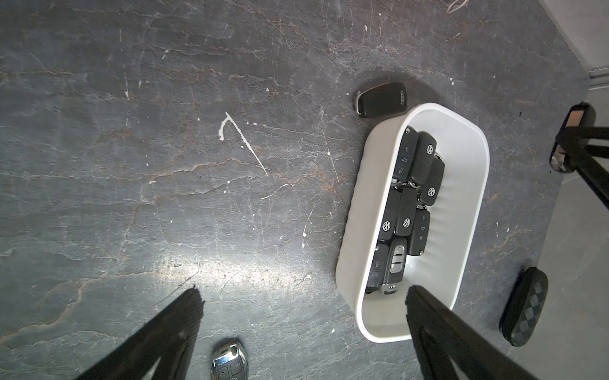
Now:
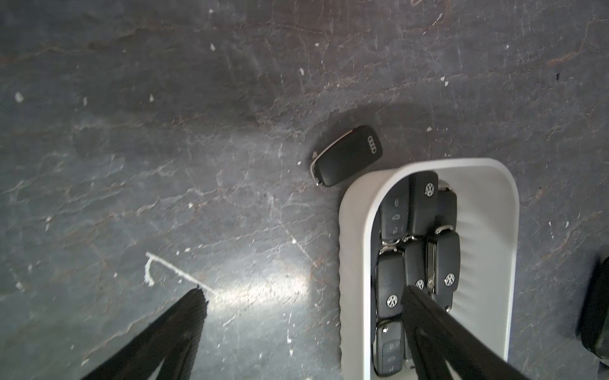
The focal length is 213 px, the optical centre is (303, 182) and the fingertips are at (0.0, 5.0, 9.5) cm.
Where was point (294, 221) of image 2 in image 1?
[333, 137]
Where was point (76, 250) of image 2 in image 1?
[178, 85]
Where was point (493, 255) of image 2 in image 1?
[460, 219]
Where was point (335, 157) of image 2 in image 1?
[375, 95]
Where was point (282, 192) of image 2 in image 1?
[330, 110]
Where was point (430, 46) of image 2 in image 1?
[448, 51]
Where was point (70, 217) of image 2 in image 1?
[182, 57]
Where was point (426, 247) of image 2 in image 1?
[418, 195]
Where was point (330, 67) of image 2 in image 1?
[384, 34]
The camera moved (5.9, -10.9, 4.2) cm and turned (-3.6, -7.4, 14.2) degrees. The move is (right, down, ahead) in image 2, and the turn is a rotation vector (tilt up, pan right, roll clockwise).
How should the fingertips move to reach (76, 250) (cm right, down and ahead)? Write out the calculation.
Same point in image 1: (178, 85)
Lens distortion: small, but non-square pixels can throw off triangulation
Depth ≈ 15.0 cm
Right of the camera ≈ -16.0 cm
Down from the camera ≈ 4.5 cm
Offset = (right, down, depth) − fingertips = (-16.0, 4.5, 15.0) − (0.0, 5.0, 9.5) = (-16.0, -0.5, 5.5) cm
Between the fingers? no
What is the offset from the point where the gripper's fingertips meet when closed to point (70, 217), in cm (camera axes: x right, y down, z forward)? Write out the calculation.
Same point in image 1: (182, 57)
Lens distortion: small, but non-square pixels can throw off triangulation
Depth ≈ 14.7 cm
Right of the camera = (x − centre x) × depth ÷ focal length = (70 − 303) × 14.7 ÷ 213 = -16.1 cm
Down from the camera = (y − centre y) × depth ÷ focal length = (217 − 182) × 14.7 ÷ 213 = 2.4 cm
Offset = (right, down, depth) − fingertips = (-16.1, 2.4, 14.7) − (0.0, 5.0, 9.5) = (-16.1, -2.6, 5.2) cm
Between the fingers? no
